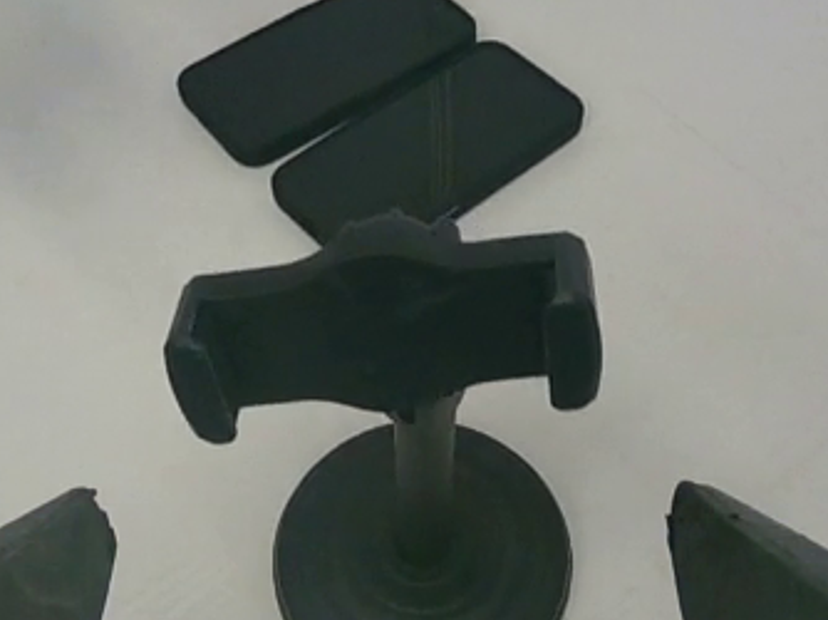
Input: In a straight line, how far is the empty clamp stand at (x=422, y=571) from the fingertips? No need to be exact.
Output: 0.21 m from the fingertips.
